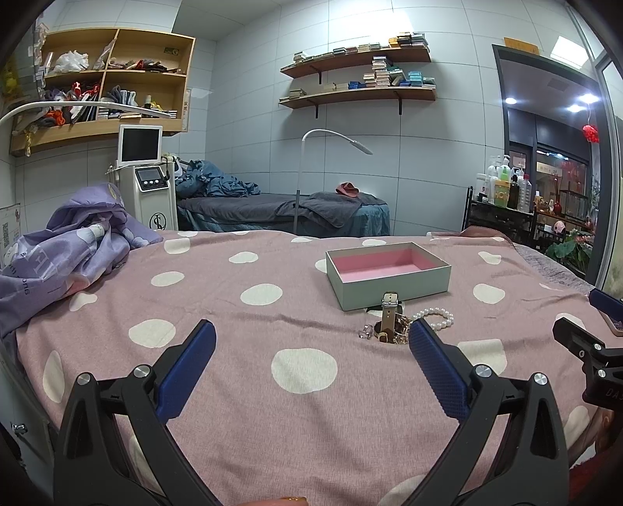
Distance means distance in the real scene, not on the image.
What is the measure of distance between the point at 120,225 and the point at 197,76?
286.9 centimetres

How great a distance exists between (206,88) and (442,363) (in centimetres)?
339.8

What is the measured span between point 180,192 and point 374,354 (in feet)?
6.587

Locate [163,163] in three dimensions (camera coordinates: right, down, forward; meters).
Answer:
(-1.003, -0.595, 1.326)

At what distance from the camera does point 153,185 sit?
1.214 metres

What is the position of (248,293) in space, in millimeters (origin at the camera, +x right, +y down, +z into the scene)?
(-105, 71, 389)

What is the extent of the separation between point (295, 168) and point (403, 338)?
1888 mm

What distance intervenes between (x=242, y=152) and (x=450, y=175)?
1.947 metres

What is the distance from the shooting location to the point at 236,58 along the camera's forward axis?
2.007 meters

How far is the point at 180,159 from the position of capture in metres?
2.182

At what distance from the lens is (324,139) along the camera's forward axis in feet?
5.705

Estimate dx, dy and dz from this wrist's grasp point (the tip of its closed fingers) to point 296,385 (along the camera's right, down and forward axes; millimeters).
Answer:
(-14, 94, 73)

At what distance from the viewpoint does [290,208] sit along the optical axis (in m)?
1.165

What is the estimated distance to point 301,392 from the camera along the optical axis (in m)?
0.196

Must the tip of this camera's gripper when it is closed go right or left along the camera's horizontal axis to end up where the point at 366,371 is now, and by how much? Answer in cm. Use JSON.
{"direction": "right", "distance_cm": 5.6}

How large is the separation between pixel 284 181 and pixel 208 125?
1490 millimetres

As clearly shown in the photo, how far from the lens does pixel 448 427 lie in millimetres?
136

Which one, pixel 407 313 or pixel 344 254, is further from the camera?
pixel 344 254

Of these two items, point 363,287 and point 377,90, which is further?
point 377,90

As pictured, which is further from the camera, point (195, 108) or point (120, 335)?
point (195, 108)

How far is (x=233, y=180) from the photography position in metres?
1.931

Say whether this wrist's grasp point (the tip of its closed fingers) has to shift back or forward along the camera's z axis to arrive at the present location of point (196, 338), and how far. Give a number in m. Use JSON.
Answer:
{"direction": "back", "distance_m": 0.042}

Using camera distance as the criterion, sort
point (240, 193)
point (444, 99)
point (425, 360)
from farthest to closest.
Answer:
1. point (240, 193)
2. point (444, 99)
3. point (425, 360)

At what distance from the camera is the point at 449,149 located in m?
1.252

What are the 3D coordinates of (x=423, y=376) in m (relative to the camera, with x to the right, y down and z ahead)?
(0.114, 0.127, 0.199)

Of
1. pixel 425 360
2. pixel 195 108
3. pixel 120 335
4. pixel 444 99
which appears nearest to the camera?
pixel 425 360

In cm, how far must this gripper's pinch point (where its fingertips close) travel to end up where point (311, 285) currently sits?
29.8
